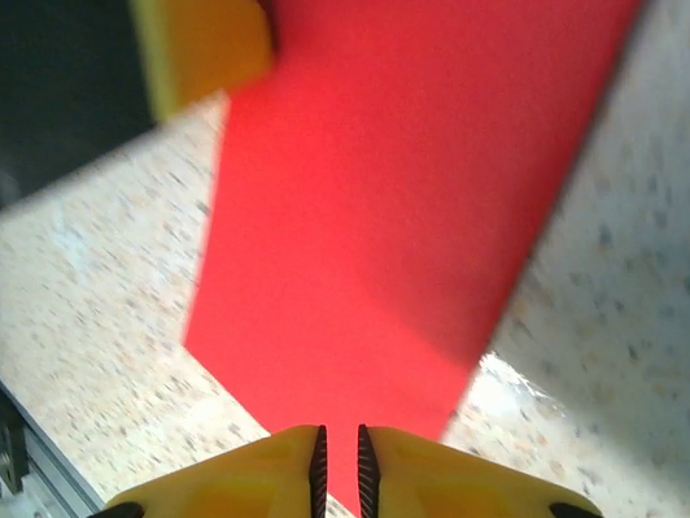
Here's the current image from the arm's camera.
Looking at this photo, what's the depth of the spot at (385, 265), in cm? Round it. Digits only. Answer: 12
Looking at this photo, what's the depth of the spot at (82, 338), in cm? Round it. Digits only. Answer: 25
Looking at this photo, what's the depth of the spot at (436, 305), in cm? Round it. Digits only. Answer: 11
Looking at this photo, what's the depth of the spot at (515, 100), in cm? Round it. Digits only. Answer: 9
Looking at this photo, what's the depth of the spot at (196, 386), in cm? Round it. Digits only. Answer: 19
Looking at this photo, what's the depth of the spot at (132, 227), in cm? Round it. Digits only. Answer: 19
